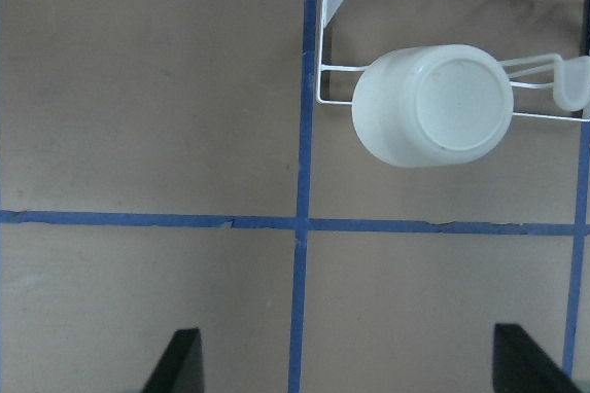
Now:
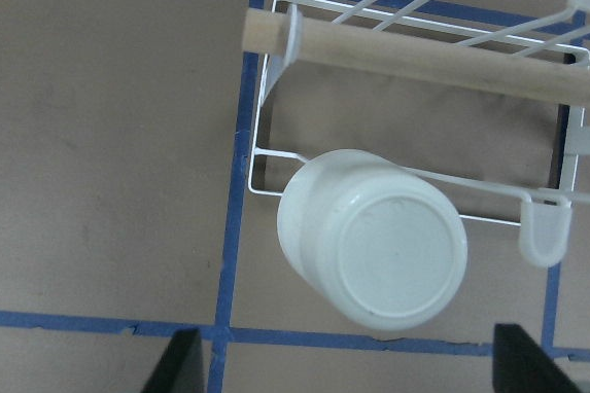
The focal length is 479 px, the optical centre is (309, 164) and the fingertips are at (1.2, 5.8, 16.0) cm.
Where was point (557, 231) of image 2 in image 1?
[584, 81]
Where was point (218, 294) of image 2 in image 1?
[297, 191]
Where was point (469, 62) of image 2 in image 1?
out of view
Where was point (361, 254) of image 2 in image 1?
[433, 105]
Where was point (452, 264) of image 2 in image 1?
[502, 109]
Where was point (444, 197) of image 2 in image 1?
[493, 58]
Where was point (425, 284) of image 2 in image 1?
[482, 127]
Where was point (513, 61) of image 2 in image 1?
out of view
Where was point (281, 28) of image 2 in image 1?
out of view
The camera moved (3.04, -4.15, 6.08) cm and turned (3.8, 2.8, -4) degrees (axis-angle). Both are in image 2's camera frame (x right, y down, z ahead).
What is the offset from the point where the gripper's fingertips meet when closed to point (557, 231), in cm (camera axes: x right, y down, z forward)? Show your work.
In image 1: (584, 81)
Lens distortion: small
With the camera's turn undone = (584, 81) rotated by (-3.8, -2.8, 4) degrees = (556, 133)
Parallax in y = 133 - 231 = -98 px
Pixels from centre = 133 - 164 = -31 px
Depth = (focal length * move down - pixels from centre * move ahead) / parallax = (479 * (-4.15) - (-31) * 6.08) / (-98) = (-1987.85 - (-188.48)) / (-98) = -1799.37 / (-98) = 18.4 cm
Right of the camera = (x - centre x) * depth / focal length = (557 - 309) * 18.4 / 479 = 9.5 cm
Down from the camera = (y - centre y) * depth / focal length = (231 - 164) * 18.4 / 479 = 2.6 cm
From the fingertips = (right, down, depth) - fingertips = (9.5, 2.6, 18.4) - (1.2, 5.8, 16.0) = (8.3, -3.2, 2.4) cm
Between the fingers? no
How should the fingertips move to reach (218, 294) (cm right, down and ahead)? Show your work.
In image 1: (297, 191)
Lens distortion: small
With the camera's turn undone = (297, 191) rotated by (-3.8, -2.8, 4) degrees = (270, 221)
Parallax in y = 221 - 294 = -73 px
Pixels from centre = 221 - 164 = 57 px
Depth = (focal length * move down - pixels from centre * move ahead) / parallax = (479 * (-4.15) - 57 * 6.08) / (-73) = (-1987.85 - 346.56) / (-73) = -2334.41 / (-73) = 32.0 cm
Right of the camera = (x - centre x) * depth / focal length = (218 - 309) * 32.0 / 479 = -6.1 cm
Down from the camera = (y - centre y) * depth / focal length = (294 - 164) * 32.0 / 479 = 8.7 cm
From the fingertips = (right, down, depth) - fingertips = (-6.1, 8.7, 32.0) - (1.2, 5.8, 16.0) = (-7.3, 2.9, 16.0) cm
Between the fingers? no
